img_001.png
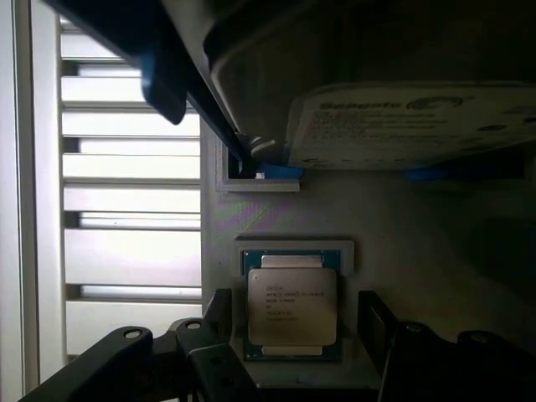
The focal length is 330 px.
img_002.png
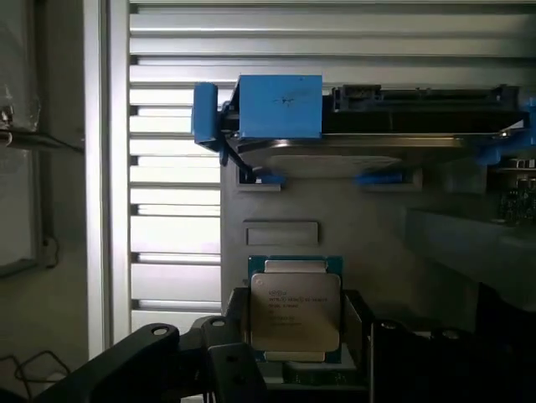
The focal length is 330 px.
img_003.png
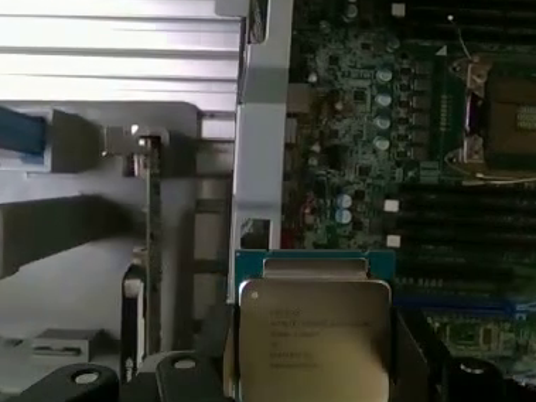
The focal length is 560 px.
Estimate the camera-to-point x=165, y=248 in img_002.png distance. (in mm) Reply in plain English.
Its depth is about 270 millimetres.
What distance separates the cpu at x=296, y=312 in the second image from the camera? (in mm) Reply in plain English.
The cpu at x=296, y=312 in the second image sits about 138 millimetres away.
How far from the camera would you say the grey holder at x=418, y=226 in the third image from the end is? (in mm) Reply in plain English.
Approximately 163 millimetres.
